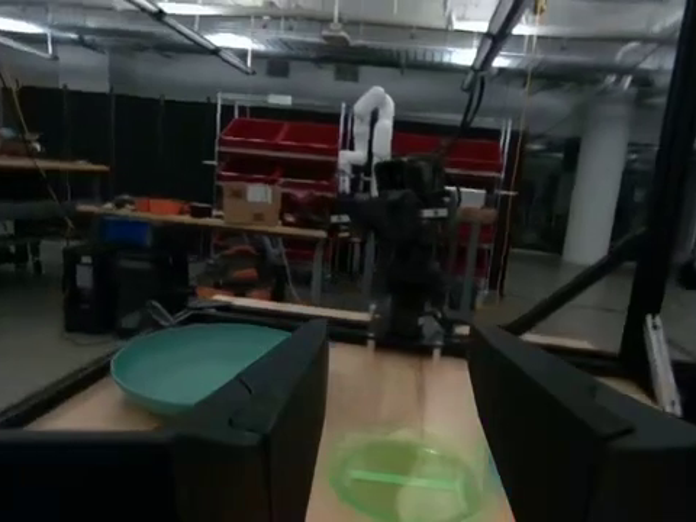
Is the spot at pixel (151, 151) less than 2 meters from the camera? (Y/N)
N
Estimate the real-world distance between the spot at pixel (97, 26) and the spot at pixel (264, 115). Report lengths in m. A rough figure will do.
2.0 meters
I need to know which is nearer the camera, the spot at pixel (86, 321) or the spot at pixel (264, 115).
The spot at pixel (86, 321)
